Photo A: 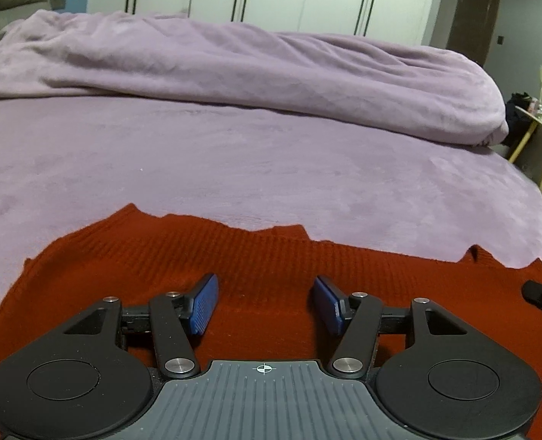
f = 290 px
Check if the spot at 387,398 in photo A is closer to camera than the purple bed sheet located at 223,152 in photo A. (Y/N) Y.
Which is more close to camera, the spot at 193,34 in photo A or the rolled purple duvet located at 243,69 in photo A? The rolled purple duvet located at 243,69 in photo A.
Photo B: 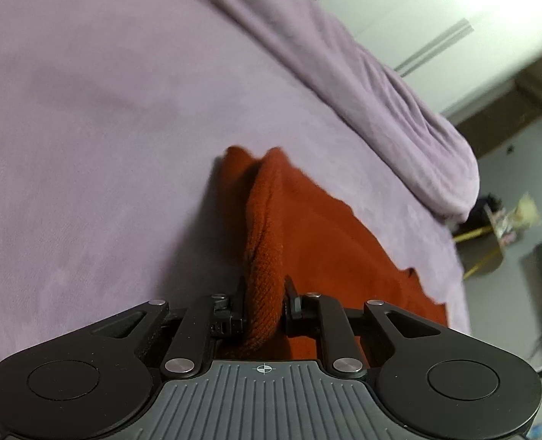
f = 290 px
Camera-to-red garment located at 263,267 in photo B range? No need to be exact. Approximately 5 inches.
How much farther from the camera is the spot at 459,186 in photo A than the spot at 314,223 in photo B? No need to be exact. 3 inches.
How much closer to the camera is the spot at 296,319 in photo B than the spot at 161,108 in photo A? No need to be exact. 11 inches.
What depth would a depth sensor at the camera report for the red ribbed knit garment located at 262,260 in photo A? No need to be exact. Approximately 6 inches.
